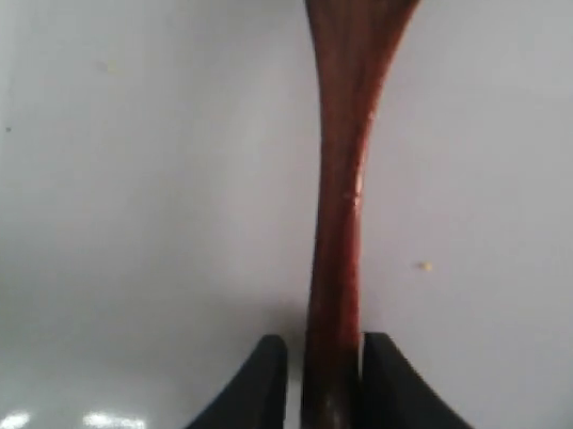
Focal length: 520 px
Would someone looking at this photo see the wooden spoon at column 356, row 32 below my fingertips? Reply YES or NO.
NO
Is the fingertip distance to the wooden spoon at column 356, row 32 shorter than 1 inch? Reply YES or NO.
NO
